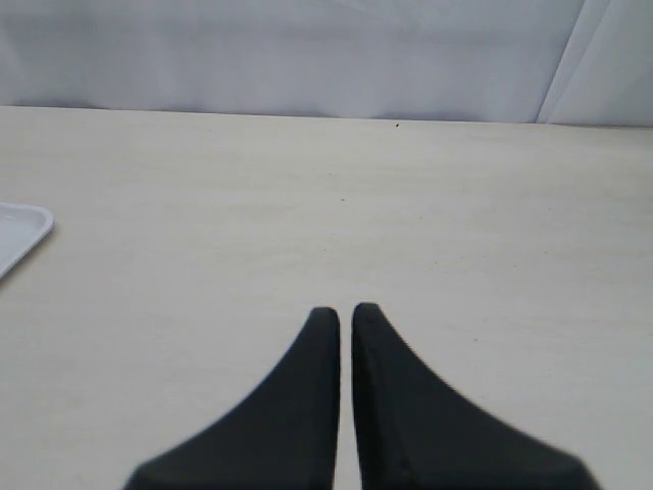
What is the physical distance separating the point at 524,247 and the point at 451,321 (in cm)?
13.7

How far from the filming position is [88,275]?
16.38 inches

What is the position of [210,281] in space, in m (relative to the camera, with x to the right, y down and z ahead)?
(-0.095, 0.047, 0.418)

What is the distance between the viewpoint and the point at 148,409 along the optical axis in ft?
1.04

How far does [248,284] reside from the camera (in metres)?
0.42

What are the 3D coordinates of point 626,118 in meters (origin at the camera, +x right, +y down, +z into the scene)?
(0.437, -0.154, 0.737)

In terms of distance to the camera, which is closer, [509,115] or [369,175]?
[369,175]

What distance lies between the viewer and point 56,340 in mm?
358

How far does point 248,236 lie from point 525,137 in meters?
0.44

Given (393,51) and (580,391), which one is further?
(393,51)

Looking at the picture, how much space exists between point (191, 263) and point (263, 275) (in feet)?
0.21

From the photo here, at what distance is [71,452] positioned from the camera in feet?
0.96

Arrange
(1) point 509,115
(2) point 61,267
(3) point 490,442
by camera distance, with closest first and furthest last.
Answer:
(3) point 490,442 < (2) point 61,267 < (1) point 509,115

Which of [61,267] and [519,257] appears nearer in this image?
[61,267]

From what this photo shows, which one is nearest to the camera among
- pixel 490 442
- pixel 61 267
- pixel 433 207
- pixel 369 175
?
pixel 490 442

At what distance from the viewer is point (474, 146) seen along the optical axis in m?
0.67

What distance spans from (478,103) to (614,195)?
0.777ft

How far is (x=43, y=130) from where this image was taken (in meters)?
0.63

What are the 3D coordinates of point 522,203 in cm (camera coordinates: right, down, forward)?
(21.4, -2.3, 54.9)

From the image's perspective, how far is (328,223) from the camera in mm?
498

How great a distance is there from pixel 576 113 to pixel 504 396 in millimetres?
534

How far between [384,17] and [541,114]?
0.27 metres

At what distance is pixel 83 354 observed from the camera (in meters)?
0.35
